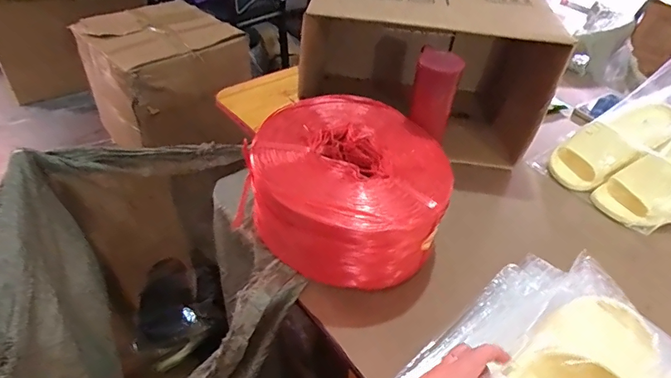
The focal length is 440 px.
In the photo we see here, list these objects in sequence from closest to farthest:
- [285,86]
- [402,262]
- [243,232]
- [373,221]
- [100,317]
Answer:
[373,221]
[402,262]
[243,232]
[100,317]
[285,86]

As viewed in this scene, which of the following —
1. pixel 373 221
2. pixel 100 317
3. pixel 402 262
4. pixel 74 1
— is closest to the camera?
pixel 373 221

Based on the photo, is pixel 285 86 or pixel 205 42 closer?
pixel 285 86

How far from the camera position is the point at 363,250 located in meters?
0.545

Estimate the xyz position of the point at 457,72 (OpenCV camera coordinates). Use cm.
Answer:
(17.6, -16.9, 63.1)

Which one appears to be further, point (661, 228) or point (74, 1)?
point (74, 1)

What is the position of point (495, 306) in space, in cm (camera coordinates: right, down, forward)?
(20.7, 15.2, 56.5)

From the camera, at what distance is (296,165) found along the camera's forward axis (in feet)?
1.922

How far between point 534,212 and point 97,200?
0.826 m

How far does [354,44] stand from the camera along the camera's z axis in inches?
34.71

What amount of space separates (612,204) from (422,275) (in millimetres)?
385

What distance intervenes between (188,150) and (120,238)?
0.401 m

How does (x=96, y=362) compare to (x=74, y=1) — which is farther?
(x=74, y=1)

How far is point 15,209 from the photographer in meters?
0.652

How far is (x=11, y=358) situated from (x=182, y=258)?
0.571m

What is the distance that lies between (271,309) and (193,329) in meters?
0.409

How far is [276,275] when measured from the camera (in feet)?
1.930

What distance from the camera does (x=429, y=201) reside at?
0.549 metres

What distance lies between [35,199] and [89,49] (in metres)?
1.020

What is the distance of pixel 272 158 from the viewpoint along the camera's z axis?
58.6cm

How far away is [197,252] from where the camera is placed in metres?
1.074

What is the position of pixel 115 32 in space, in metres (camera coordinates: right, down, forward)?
(-0.754, -0.536, 1.494)

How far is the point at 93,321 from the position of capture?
2.570 ft
